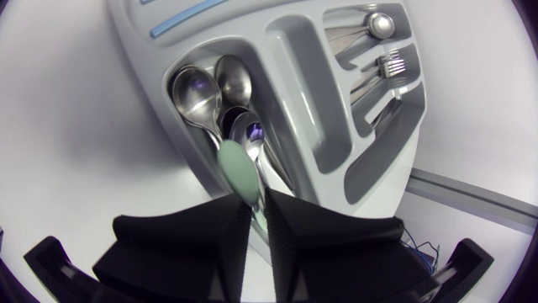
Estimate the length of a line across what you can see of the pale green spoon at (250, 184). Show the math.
Actual span ≈ 1.2 cm
Edge pixels: (236, 193), (258, 179)
Apparent span = √((258 − 236)² + (193 − 179)²) = 26 px
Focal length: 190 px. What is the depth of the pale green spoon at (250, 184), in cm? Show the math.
Distance = focal length × actual span ÷ apparent span = 190 × 1.2 ÷ 26 = 8.8 cm
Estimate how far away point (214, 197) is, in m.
0.121
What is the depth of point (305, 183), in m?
0.150
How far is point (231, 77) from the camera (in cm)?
12.3
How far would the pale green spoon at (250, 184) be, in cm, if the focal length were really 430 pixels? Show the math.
Distance = focal length × actual span ÷ apparent span = 430 × 1.2 ÷ 26 = 19.8 cm
